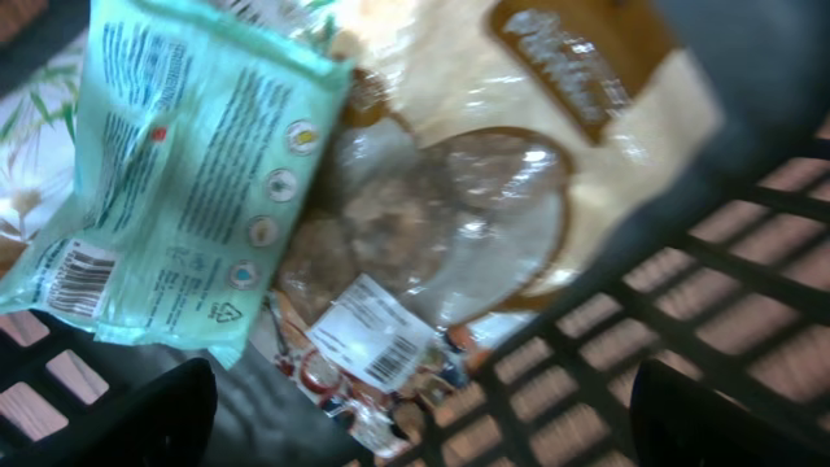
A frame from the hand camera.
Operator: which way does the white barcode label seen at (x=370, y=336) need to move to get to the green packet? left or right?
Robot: Left.
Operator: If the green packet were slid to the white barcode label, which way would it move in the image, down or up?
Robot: Down.
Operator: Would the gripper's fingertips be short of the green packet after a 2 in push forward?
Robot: Yes.
